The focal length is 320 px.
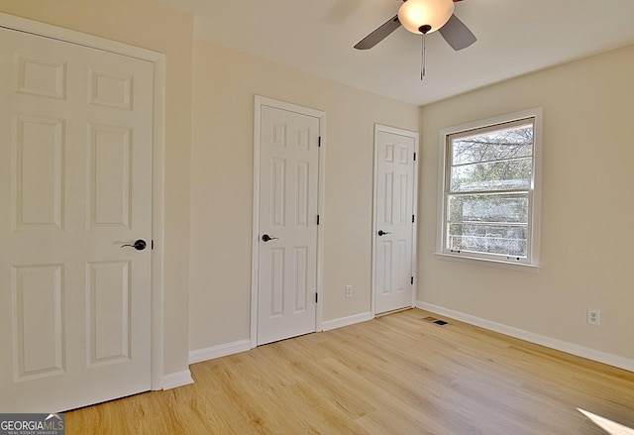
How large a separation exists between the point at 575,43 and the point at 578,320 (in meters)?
2.26

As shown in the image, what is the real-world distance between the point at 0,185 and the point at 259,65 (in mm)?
1972

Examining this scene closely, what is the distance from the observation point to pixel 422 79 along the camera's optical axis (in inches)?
124

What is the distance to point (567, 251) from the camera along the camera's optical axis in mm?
2811

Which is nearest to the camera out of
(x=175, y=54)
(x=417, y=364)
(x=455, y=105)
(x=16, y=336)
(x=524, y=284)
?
(x=16, y=336)

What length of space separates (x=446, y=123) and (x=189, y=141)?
116 inches

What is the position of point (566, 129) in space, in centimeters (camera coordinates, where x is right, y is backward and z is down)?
(220, -281, -78)

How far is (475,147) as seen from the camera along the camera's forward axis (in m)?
3.54

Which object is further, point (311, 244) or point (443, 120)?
point (443, 120)

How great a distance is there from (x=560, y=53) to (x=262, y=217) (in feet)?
9.26

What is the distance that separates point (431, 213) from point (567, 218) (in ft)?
4.51

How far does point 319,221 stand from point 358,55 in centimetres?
152

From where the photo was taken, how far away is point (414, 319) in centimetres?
361

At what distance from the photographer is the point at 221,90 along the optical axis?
2.59 m

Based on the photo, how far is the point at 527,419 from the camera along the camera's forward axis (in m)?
1.87

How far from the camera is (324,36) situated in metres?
2.40

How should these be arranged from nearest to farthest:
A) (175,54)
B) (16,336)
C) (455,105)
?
(16,336) < (175,54) < (455,105)

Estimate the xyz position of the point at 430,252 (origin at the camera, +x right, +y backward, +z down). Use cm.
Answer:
(140, -393, 43)

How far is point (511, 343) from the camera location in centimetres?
297

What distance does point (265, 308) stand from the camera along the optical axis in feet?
9.37

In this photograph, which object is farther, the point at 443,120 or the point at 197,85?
the point at 443,120

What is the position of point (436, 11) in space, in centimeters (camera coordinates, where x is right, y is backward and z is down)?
(62, -165, -107)

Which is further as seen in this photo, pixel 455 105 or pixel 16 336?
pixel 455 105
